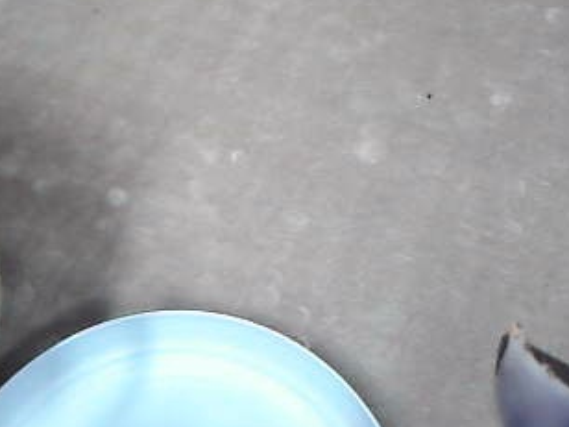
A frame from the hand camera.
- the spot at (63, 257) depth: 43.4 centimeters
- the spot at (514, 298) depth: 42.8 centimeters
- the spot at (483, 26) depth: 53.6 centimeters
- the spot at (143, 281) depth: 42.8 centimeters
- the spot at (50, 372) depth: 37.9 centimeters
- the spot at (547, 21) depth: 53.9 centimeters
